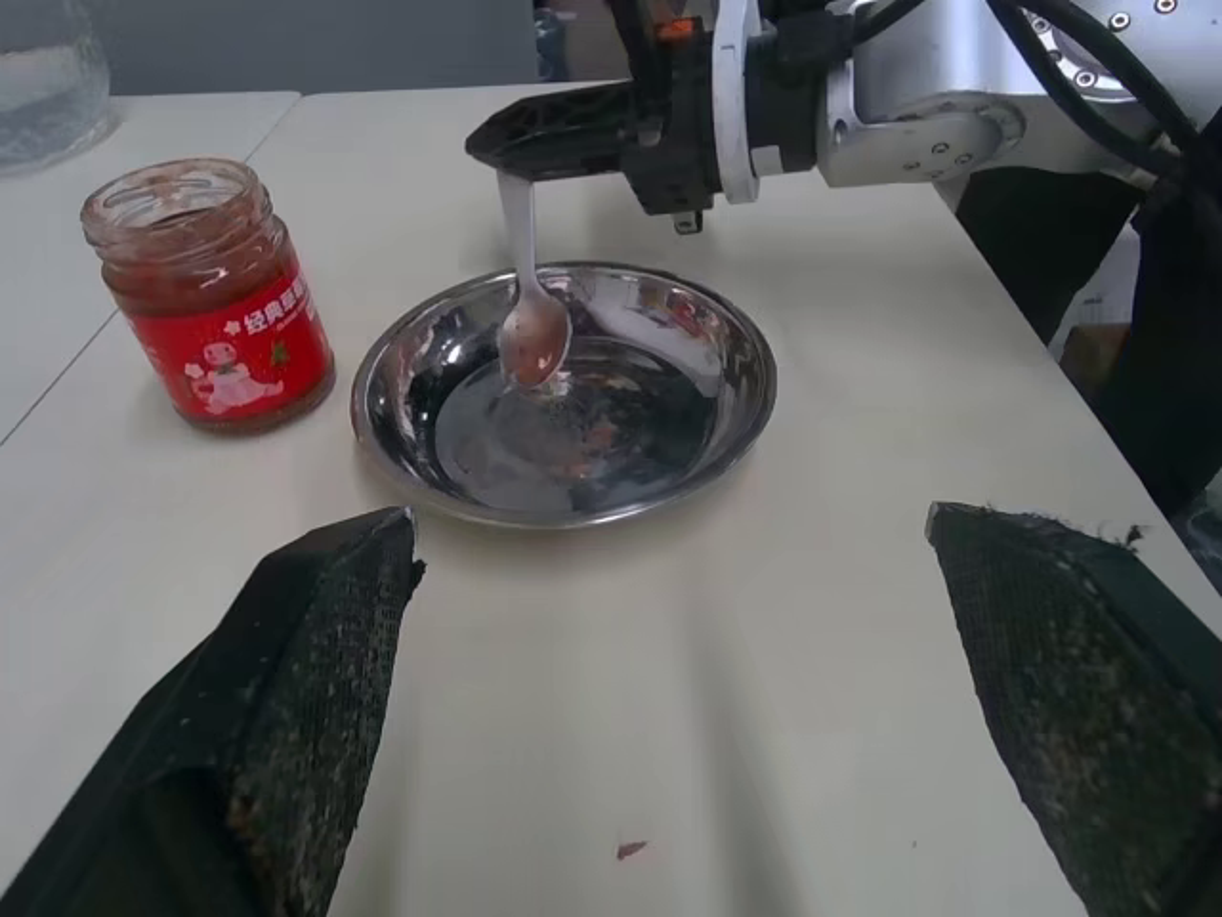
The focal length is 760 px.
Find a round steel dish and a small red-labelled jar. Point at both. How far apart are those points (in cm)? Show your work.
Round steel dish: at (726, 440), depth ≈ 23.0 cm
Small red-labelled jar: at (207, 293), depth ≈ 23.4 cm
Gap across the image ≈ 16.8 cm
Depth gap = 23.4 - 23.0 = 0.4 cm
Distance = sqrt(gap across the image^2 + depth gap^2) = sqrt(16.8^2 + 0.4^2) = 16.8 cm
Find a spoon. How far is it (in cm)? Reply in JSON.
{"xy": [529, 304], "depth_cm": 28.8}
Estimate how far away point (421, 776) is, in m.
0.180
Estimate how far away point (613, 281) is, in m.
0.286
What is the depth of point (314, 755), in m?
0.068
